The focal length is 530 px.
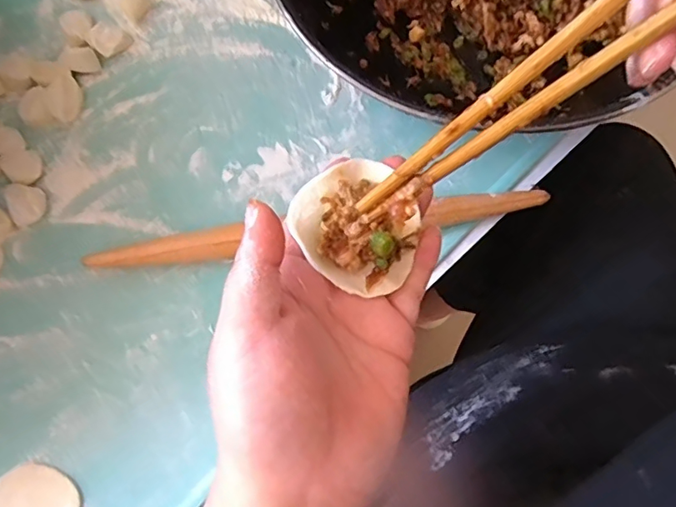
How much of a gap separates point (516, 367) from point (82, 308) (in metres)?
0.298

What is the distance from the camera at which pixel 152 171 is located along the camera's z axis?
1.329 ft

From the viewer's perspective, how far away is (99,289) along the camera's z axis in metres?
0.382

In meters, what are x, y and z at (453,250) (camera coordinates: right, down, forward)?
(0.083, -0.002, 0.384)

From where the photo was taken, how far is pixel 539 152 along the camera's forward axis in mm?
412

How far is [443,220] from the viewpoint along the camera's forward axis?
1.226ft

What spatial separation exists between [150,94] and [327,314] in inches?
11.46

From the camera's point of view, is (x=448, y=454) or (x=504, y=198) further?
(x=504, y=198)

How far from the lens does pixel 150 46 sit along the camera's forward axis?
0.434 meters

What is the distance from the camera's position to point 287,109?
0.419m

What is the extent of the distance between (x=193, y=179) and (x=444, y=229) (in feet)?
0.628

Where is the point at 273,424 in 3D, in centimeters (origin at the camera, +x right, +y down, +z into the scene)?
(-2.1, 5.5, 17.3)

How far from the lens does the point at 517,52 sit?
0.421 metres

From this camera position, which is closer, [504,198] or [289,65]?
[504,198]

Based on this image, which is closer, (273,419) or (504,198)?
(273,419)

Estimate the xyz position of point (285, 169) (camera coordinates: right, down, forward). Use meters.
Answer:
(-0.040, -0.064, 0.406)

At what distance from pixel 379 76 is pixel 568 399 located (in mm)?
259

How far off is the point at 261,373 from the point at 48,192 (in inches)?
12.10

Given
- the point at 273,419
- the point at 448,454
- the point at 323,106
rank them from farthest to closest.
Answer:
the point at 323,106 > the point at 448,454 > the point at 273,419

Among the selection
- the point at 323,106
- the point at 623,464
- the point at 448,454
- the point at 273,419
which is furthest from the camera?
the point at 323,106

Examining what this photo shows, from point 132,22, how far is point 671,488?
0.468m

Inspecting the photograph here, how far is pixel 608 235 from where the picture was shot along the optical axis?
0.452 m

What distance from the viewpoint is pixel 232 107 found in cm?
42.0
